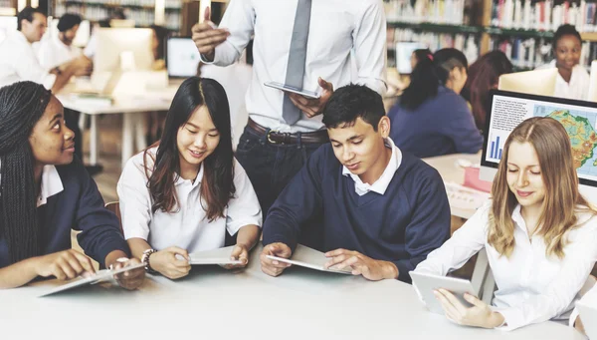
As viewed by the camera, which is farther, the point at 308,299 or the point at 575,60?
the point at 575,60

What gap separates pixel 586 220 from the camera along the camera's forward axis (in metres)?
1.79

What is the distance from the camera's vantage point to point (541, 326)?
5.37 ft

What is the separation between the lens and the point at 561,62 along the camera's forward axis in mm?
5227

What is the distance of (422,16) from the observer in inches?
290

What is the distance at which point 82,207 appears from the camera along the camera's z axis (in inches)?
78.5

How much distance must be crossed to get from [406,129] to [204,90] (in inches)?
70.9

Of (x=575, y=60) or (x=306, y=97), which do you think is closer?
(x=306, y=97)

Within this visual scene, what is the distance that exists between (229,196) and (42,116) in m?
0.59

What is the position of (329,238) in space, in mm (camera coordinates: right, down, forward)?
(93, 204, 2266)

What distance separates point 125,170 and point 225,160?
0.92 feet

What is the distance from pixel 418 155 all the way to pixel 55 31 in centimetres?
361

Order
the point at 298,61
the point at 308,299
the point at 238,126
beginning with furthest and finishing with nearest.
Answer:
the point at 238,126 > the point at 298,61 > the point at 308,299

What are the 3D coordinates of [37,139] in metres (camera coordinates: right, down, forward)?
(-0.64, -0.08, 1.85)

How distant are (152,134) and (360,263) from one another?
5172 mm

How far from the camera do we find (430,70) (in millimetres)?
3742

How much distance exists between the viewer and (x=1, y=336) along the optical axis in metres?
1.45

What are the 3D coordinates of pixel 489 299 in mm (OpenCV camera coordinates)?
(713, 484, 2846)

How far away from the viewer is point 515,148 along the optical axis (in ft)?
6.05

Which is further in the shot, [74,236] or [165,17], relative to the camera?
[165,17]

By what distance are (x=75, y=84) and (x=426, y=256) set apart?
4521mm

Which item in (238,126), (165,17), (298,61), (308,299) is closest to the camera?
(308,299)

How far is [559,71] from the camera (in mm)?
5188
